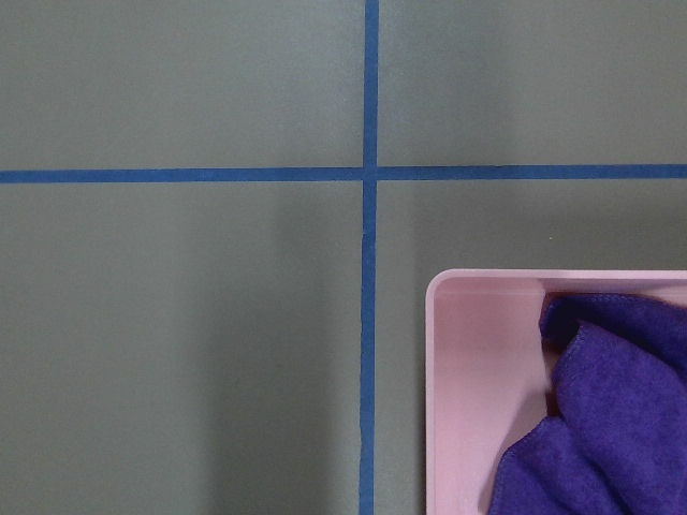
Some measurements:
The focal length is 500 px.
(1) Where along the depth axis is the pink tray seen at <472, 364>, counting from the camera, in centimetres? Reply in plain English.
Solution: The depth of the pink tray seen at <472, 364> is 34.1 cm.
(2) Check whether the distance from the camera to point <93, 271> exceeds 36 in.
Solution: no
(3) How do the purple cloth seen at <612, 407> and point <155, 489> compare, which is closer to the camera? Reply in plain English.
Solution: In this photo, of the purple cloth seen at <612, 407> and point <155, 489>, the one closer to the camera is the purple cloth seen at <612, 407>.
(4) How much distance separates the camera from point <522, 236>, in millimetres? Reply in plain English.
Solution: The camera sees point <522, 236> at a depth of 349 mm.
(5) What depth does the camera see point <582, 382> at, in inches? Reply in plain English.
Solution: In this image, the depth of point <582, 382> is roughly 11.7 in.
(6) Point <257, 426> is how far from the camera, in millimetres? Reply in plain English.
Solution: In camera coordinates, point <257, 426> has a depth of 353 mm.
